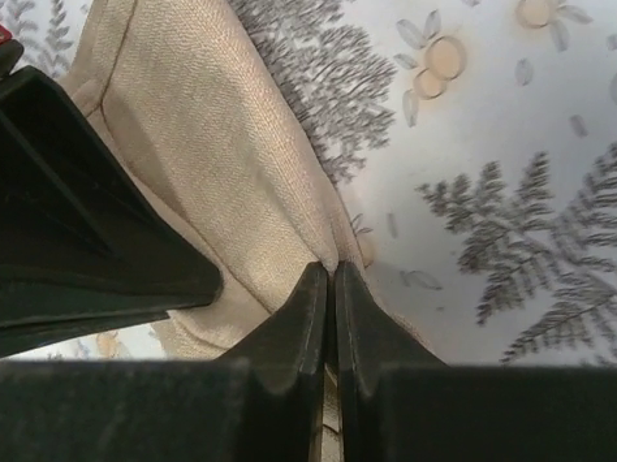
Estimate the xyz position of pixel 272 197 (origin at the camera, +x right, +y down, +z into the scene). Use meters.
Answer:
(-0.011, -0.010, 0.155)

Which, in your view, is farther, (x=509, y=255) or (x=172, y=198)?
(x=172, y=198)

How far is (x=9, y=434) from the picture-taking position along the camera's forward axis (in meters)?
0.033

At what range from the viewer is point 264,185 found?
0.156m

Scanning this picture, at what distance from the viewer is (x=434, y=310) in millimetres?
143

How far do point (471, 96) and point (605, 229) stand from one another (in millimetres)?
46

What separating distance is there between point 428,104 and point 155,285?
87mm

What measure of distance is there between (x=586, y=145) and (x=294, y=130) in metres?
0.078

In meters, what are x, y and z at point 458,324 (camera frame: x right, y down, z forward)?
(0.041, 0.026, 0.140)

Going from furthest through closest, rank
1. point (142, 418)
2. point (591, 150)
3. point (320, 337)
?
point (591, 150)
point (320, 337)
point (142, 418)

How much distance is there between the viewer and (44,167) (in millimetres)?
121

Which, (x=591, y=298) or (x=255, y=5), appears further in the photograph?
(x=255, y=5)

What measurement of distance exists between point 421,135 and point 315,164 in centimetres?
3.2

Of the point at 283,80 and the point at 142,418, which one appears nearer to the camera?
the point at 142,418

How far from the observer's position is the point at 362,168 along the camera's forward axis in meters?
0.148

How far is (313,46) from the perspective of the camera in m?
0.150

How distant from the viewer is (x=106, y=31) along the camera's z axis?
179 millimetres

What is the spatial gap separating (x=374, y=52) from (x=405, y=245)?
0.055 metres

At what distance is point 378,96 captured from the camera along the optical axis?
0.465 feet

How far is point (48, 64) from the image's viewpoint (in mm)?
221

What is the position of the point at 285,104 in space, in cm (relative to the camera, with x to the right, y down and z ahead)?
(-0.7, -3.8, 15.2)

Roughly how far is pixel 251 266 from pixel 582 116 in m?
0.103

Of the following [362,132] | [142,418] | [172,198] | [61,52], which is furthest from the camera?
[61,52]
